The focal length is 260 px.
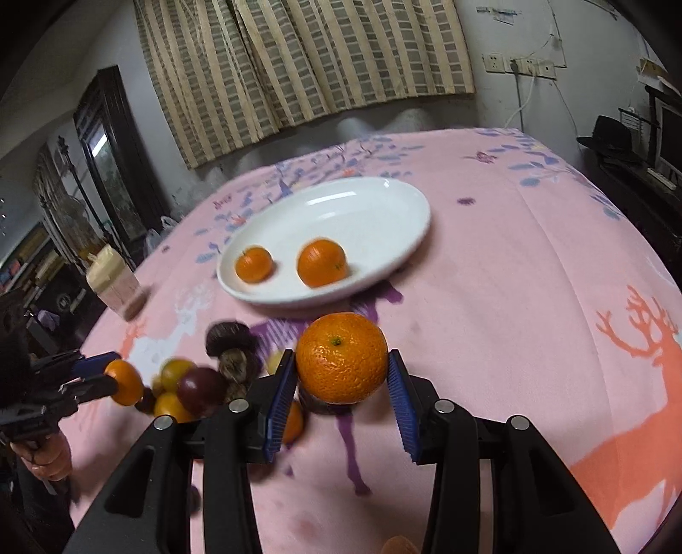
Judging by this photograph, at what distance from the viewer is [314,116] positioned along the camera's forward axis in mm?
848

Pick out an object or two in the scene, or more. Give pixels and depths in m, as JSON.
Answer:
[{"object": "white plate", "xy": [383, 205], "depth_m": 0.328}, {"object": "mandarin", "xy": [342, 358], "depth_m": 0.106}]

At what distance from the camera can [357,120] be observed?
0.94 metres

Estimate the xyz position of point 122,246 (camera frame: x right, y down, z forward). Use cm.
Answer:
(-178.5, -35.1, 154.6)

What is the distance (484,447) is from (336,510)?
101mm

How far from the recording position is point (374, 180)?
35.0 centimetres

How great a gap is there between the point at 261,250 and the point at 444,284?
0.19 m

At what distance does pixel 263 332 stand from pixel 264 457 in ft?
0.59

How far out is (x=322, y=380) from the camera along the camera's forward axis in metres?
0.11

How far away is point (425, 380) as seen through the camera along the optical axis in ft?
0.31

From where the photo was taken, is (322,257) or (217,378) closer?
(217,378)

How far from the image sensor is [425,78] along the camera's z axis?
647 millimetres

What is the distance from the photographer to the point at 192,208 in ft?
3.76

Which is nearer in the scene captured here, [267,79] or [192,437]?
[192,437]

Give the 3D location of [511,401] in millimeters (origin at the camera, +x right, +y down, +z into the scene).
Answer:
(102, 68, 125)

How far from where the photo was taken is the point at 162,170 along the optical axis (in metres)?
1.26

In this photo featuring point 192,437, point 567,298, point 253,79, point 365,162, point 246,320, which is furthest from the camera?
point 253,79

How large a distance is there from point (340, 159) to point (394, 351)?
54.3cm
